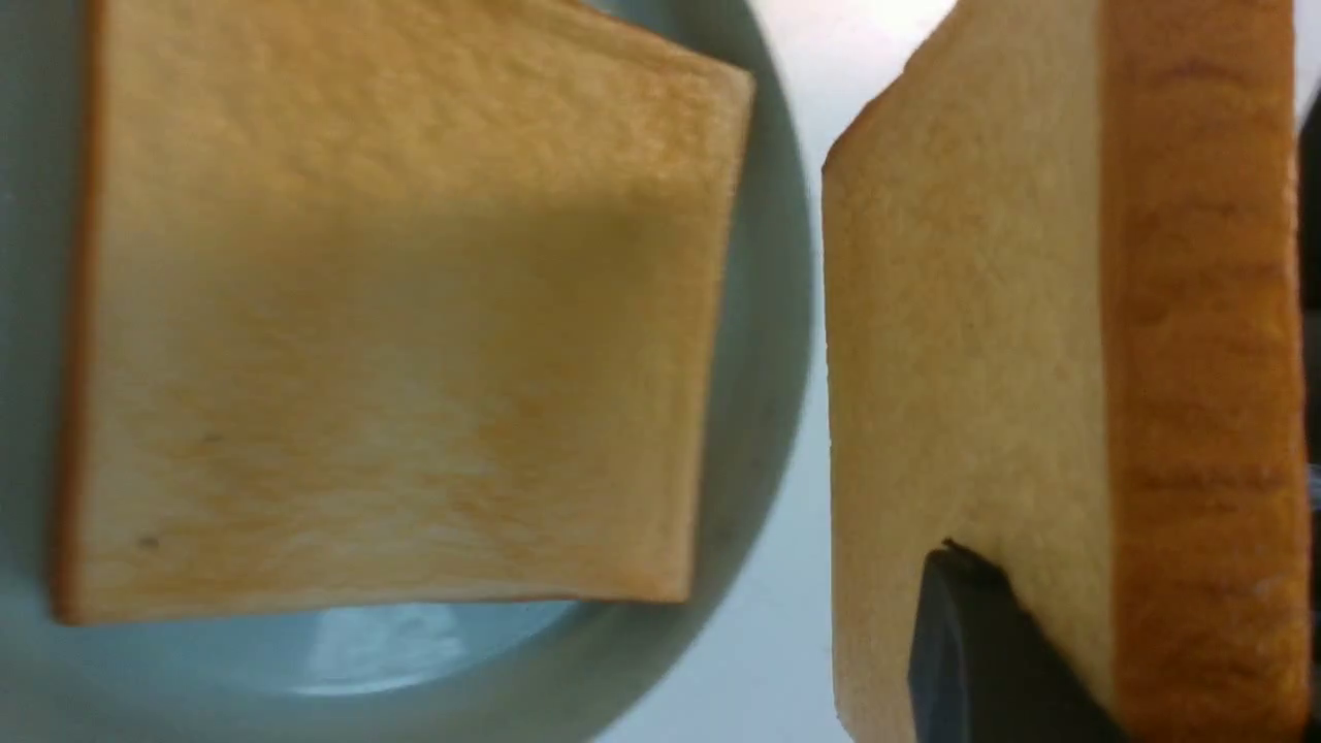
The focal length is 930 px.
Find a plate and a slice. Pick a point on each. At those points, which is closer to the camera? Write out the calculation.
Plate: at (415, 672), depth: about 18.3 cm
Slice: at (415, 182), depth: about 14.9 cm
Comparison: 14.9 < 18.3
Closer to the camera: slice
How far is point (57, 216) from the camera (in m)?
0.135
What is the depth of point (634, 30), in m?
0.171
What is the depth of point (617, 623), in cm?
20.5
